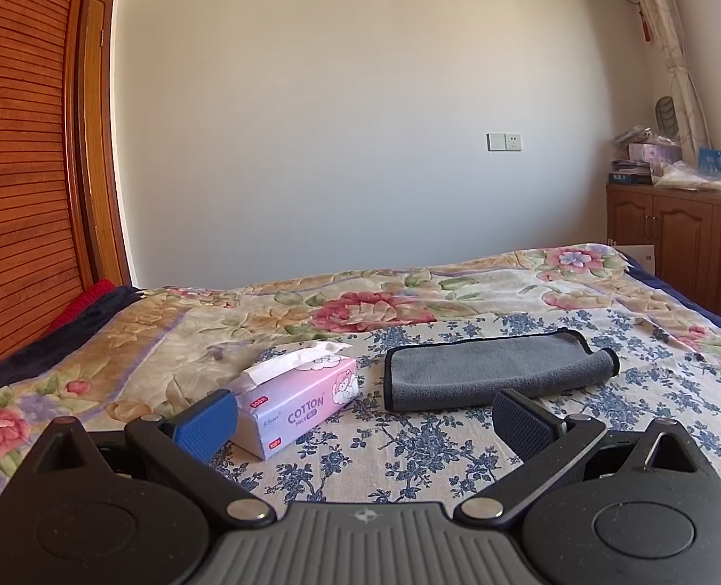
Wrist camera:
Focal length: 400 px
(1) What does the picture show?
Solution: A robot gripper faces a bed covered in floral fabric, with a pack of cotton tissues and a grey cloth lying on it.
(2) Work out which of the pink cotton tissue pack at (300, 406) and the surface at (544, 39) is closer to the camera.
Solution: the pink cotton tissue pack at (300, 406)
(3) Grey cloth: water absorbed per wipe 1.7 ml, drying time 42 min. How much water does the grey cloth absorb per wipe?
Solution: 1.7 ml
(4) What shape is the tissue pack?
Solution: A rectangular box
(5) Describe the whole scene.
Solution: A black gripper with two textured finger pads points toward a bed with floral covers, where a pink tissue pack and a partly folded grey cloth lie. Behind the bed is a plain pale wall with a switch and a socket. A slatted reddish-wood door is on the left, and a wooden cabinet with items on top is on the right.
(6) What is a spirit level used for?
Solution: It is used to check whether a surface is perfectly horizontal or vertical.
